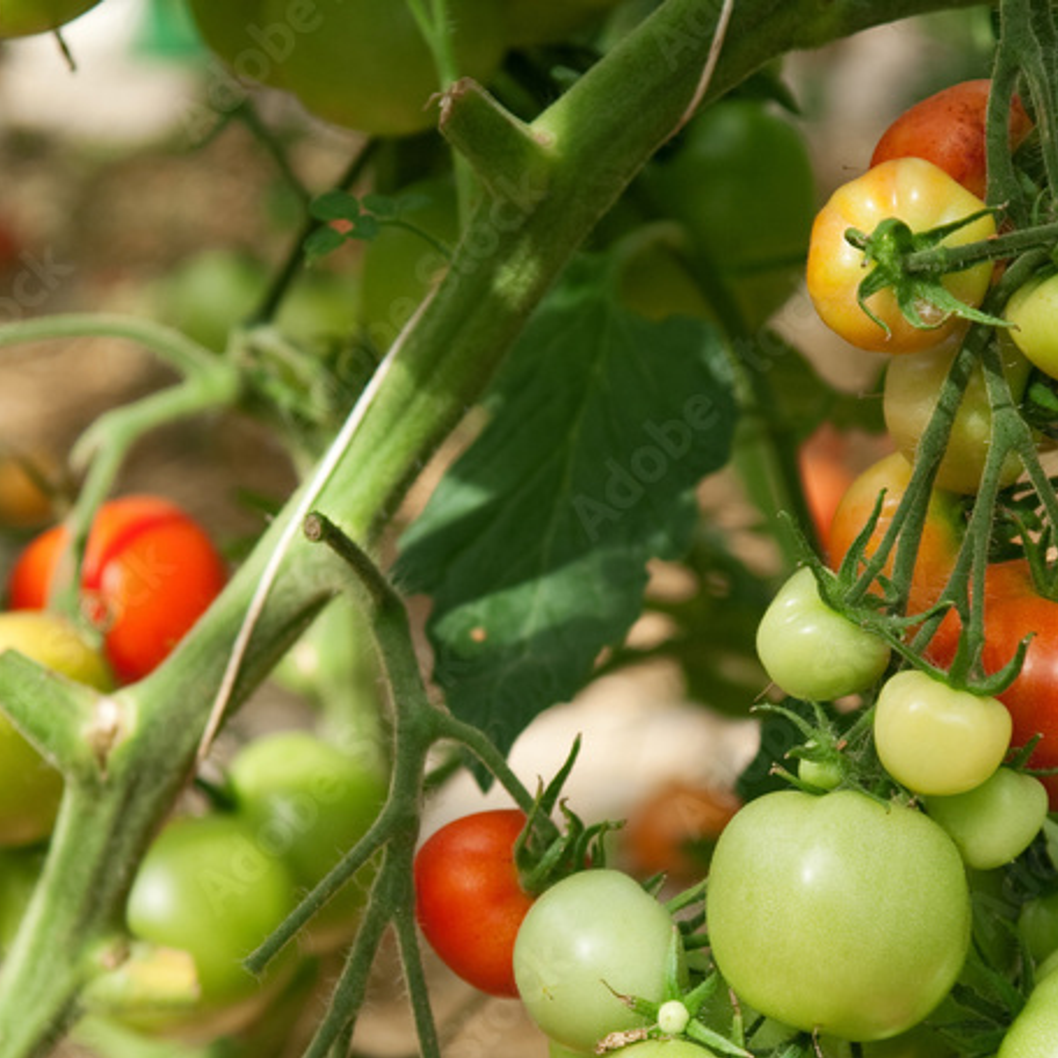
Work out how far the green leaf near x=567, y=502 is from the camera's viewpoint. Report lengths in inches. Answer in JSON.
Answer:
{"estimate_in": 26.3}
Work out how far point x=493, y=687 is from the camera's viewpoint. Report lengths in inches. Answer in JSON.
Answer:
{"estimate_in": 24.8}
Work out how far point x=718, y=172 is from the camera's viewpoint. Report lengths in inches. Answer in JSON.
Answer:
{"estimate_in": 29.4}
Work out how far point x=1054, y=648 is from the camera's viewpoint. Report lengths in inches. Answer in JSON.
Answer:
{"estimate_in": 19.8}
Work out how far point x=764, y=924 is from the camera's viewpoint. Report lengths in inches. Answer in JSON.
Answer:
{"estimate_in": 19.7}
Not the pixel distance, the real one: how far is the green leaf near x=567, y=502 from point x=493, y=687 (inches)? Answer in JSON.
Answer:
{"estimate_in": 2.6}
